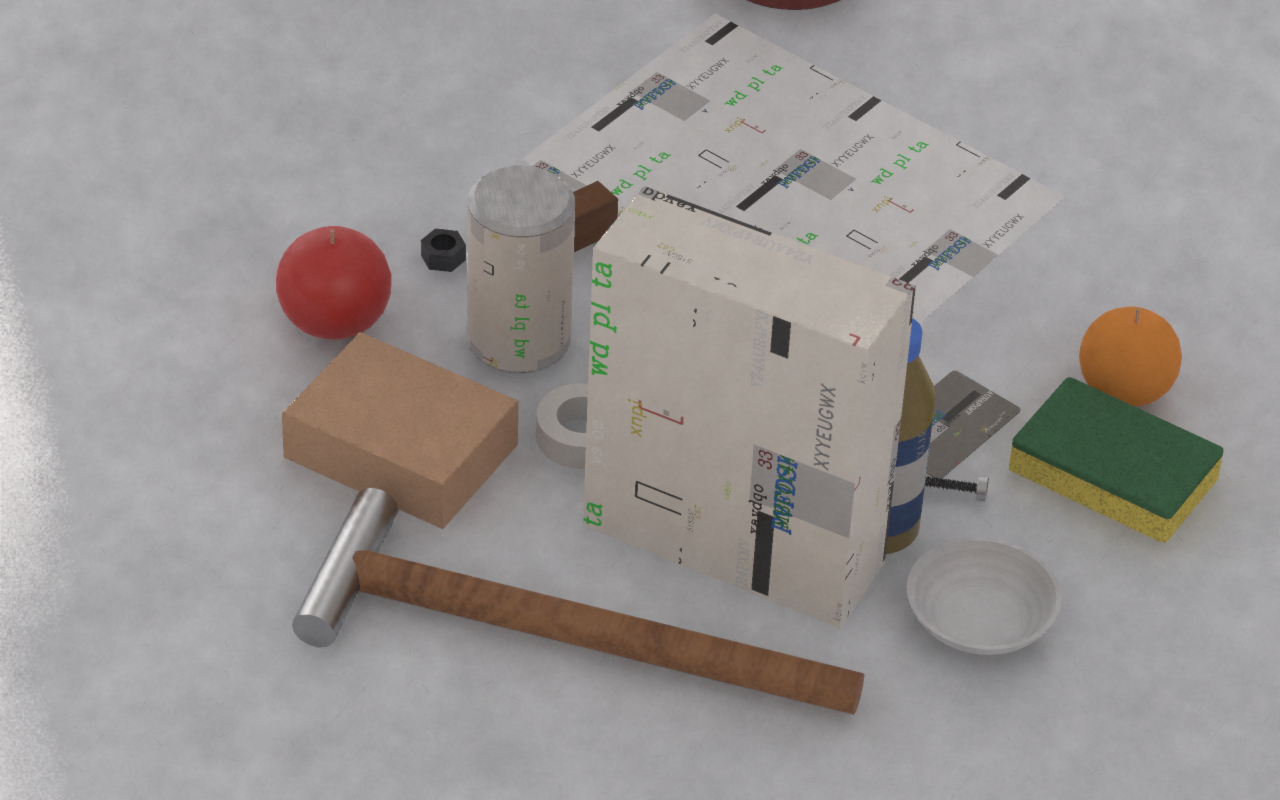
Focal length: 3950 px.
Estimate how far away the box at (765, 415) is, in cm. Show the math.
True size ≈ 19.0 cm
Edges: (589, 350), (895, 463)
Size in pixels = √((895 − 589)² + (463 − 350)²) = 326 px
Depth = focal length × true size / size in pixels = 3950 × 19.0 / 326 = 230.2 cm
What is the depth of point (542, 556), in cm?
236.9
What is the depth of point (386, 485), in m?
2.38
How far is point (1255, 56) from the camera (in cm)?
274.2
